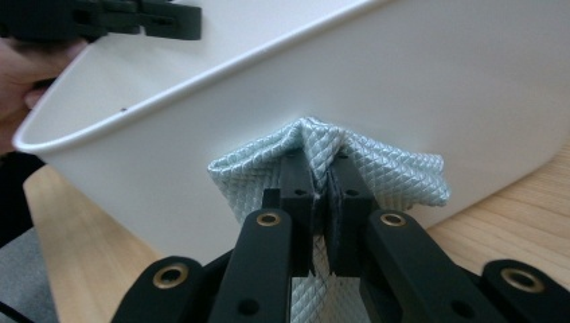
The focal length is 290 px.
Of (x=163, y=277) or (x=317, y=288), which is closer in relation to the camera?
(x=163, y=277)

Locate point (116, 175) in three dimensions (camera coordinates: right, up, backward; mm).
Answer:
(-57, -5, -98)

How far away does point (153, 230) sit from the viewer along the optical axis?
126mm

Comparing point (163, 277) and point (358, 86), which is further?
point (358, 86)

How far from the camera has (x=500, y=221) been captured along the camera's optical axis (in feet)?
0.569

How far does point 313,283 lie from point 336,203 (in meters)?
0.030

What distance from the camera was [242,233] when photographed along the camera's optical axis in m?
0.067

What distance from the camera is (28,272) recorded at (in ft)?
4.170

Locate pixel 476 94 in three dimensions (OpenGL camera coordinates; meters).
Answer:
(0.084, 0.029, -0.126)

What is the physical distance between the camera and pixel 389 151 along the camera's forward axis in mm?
113

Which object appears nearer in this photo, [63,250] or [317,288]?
[317,288]

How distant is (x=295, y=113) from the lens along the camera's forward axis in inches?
4.13

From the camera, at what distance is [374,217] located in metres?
0.072

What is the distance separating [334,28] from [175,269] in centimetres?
8.0

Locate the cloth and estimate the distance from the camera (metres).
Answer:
(397, 172), 0.106 metres

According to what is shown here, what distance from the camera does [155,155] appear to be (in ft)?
0.322

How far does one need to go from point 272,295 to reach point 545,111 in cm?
18.4
